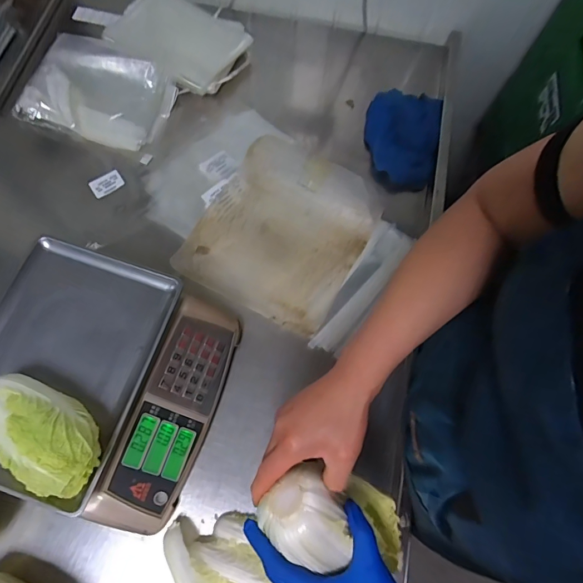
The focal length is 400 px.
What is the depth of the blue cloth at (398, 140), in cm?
76.2
